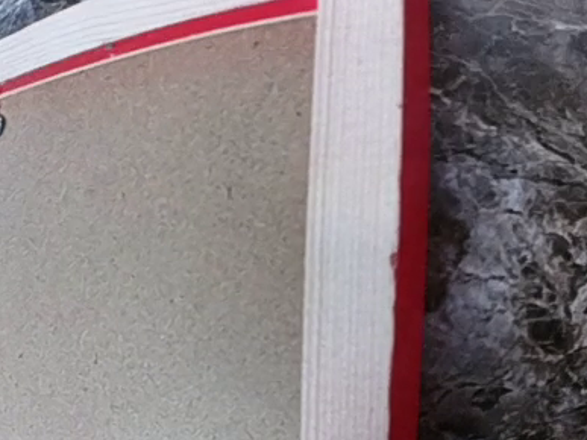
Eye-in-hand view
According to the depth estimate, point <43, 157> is 13.6 centimeters from the camera.
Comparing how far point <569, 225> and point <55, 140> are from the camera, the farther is point <55, 140>.
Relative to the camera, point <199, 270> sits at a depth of 10.9 centimeters.
